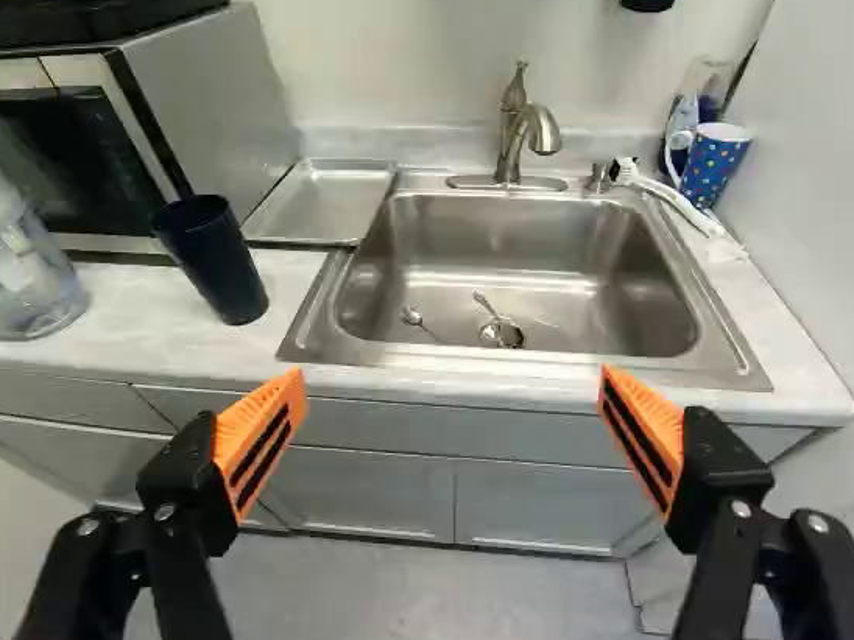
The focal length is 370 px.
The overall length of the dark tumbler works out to 7 inches.
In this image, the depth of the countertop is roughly 20 inches.
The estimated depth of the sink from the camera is 32 inches.
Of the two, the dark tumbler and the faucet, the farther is the faucet.
